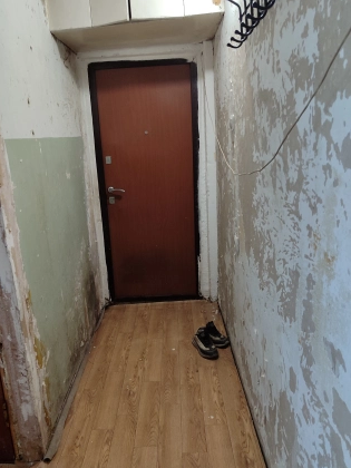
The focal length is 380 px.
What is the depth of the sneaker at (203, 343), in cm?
260.6
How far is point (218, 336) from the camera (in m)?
2.665
